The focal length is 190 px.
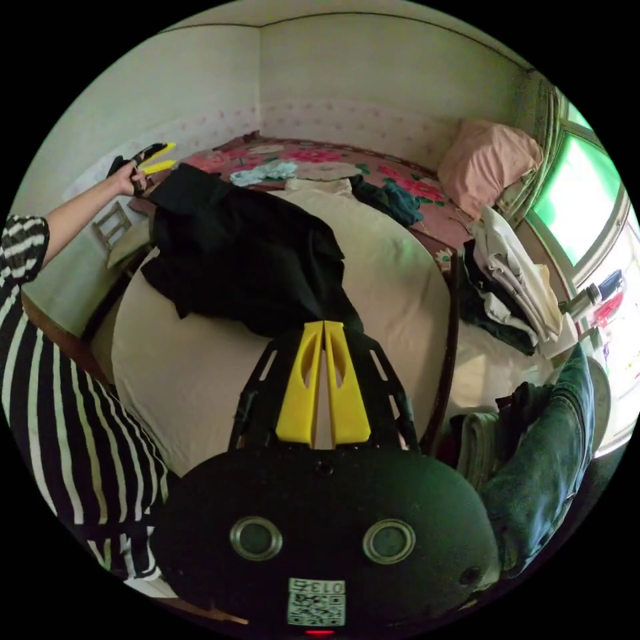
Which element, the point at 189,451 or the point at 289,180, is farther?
the point at 289,180

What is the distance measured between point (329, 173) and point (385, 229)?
937 mm

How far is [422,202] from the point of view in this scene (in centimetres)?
105.6

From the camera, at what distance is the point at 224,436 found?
35.1 centimetres

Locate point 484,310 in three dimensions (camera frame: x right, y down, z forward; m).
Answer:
(0.444, -0.043, 0.392)

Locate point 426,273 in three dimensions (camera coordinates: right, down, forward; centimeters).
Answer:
(37.4, -18.7, 58.7)

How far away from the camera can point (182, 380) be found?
1.305 ft

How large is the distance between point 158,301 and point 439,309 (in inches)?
36.93

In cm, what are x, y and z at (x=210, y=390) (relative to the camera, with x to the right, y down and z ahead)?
(-27.2, 15.7, 39.6)

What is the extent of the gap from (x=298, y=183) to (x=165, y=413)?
1.277m

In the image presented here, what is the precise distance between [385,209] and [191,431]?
44.12 inches

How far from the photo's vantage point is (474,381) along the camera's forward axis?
1.237 feet

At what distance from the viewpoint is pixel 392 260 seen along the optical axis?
23.71 inches

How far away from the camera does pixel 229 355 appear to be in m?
0.437

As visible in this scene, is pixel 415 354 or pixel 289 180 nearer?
pixel 415 354

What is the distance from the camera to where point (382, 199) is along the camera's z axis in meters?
0.773

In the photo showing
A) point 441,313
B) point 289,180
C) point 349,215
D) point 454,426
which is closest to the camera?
point 454,426

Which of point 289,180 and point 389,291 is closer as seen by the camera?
point 389,291

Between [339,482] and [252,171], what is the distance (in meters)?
1.660

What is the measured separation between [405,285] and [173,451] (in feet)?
2.681

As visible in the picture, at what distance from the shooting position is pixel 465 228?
94.9 cm

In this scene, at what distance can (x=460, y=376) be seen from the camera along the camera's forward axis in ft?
1.248

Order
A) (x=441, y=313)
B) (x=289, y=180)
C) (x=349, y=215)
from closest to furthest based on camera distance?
(x=441, y=313)
(x=349, y=215)
(x=289, y=180)
